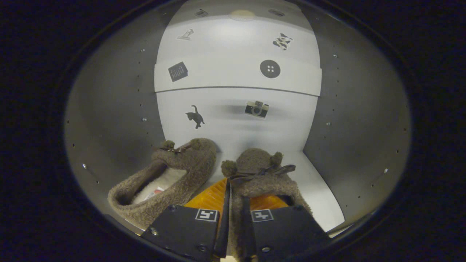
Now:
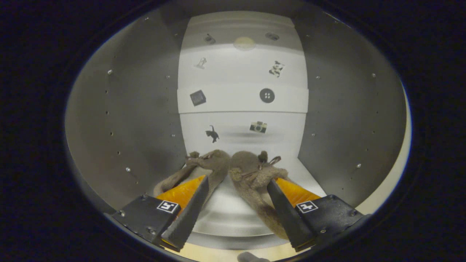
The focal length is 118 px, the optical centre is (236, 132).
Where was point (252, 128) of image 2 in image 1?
[248, 110]
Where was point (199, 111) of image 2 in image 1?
[179, 88]
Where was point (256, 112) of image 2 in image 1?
[255, 88]
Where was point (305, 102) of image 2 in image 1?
[318, 83]
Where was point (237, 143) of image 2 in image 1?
[228, 129]
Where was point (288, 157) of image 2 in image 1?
[291, 150]
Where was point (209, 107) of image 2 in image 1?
[192, 82]
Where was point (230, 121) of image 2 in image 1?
[219, 100]
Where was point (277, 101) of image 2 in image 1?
[282, 77]
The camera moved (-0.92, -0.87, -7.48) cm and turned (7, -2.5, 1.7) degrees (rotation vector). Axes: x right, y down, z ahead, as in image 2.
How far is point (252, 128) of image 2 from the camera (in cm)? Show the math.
In image 1: (248, 110)
Lens distortion: small
With the camera's turn undone = (248, 110) rotated by (-7, 2.5, -1.7) degrees = (253, 124)
Disparity in y = 124 - 128 = -4 px, too small to triangulate
Estimated depth: about 28.5 cm
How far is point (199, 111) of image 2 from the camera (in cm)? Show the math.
In image 1: (179, 88)
Lens distortion: too large to triangulate
Estimated depth: about 27.0 cm
